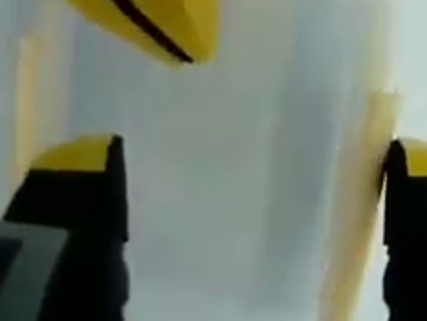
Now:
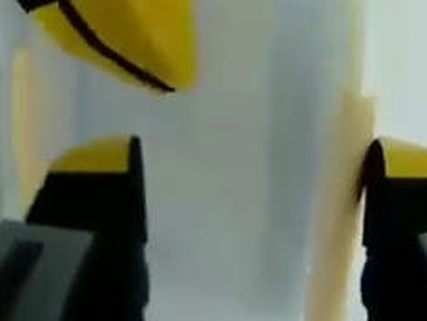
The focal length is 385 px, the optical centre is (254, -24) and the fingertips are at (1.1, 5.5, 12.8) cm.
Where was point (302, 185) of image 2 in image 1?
[316, 181]
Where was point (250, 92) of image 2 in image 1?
[267, 86]
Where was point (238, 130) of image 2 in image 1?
[252, 123]
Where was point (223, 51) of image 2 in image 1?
[241, 44]
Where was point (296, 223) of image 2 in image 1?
[308, 221]
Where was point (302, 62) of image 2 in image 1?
[323, 58]
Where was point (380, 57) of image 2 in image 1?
[402, 55]
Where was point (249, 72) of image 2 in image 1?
[268, 65]
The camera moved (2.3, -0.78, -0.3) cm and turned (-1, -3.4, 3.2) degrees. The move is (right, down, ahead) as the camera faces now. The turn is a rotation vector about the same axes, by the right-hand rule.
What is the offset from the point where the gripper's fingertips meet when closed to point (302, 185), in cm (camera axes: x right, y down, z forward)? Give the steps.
Same point in image 1: (316, 181)
Lens distortion: too large to triangulate
Depth ≈ 16.9 cm
Right of the camera ≈ 2.4 cm
Down from the camera ≈ 10.3 cm
From the fingertips = (right, down, depth) - fingertips = (2.4, 10.3, 16.9) - (1.1, 5.5, 12.8) = (1.3, 4.8, 4.1) cm
Would closing now pinch that exact spot? no
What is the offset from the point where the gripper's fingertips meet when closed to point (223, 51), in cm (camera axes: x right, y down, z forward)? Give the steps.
Same point in image 1: (241, 44)
Lens distortion: small
Corrected for the turn = (241, 44) rotated by (1, 3.4, -3.2) degrees = (267, 37)
Parallax in x = 267 - 223 = 44 px
Pixels from centre = 267 - 254 = 13 px
Depth = (focal length · move right - pixels from centre · move ahead) / parallax = (385 · 2.3 - 13 · (-0.3)) / 44 = (885.5 - (-3.9)) / 44 = 889.4 / 44 = 20.2 cm
Right of the camera = (x - centre x) · depth / focal length = (223 - 254) · 20.2 / 385 = -1.6 cm
Down from the camera = (y - centre y) · depth / focal length = (51 - (-24)) · 20.2 / 385 = 3.9 cm
From the fingertips = (right, down, depth) - fingertips = (-1.6, 3.9, 20.2) - (1.1, 5.5, 12.8) = (-2.7, -1.6, 7.4) cm
Would closing now pinch that exact spot? no
